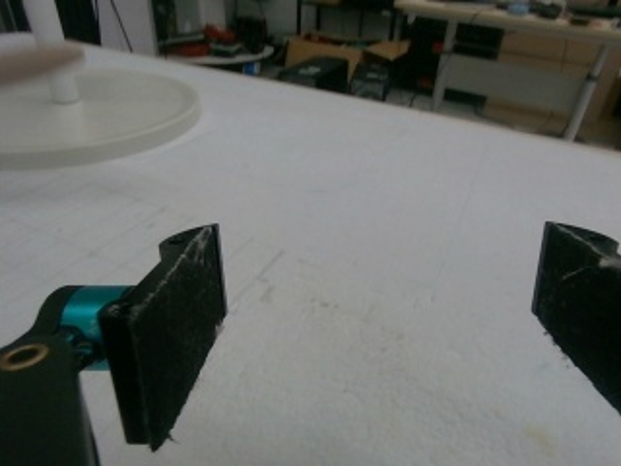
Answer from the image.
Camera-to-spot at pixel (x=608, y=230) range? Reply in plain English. 24.5 cm.
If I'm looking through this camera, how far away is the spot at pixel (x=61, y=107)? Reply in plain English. Around 34.1 cm.
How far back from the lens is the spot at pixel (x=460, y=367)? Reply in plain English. About 15.8 cm from the camera.
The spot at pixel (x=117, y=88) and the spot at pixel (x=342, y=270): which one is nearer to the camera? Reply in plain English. The spot at pixel (x=342, y=270) is closer to the camera.
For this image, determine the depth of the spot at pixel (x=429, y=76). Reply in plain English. I'd estimate 284.3 cm.
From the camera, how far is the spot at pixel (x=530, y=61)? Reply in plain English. Looks like 221.5 cm.
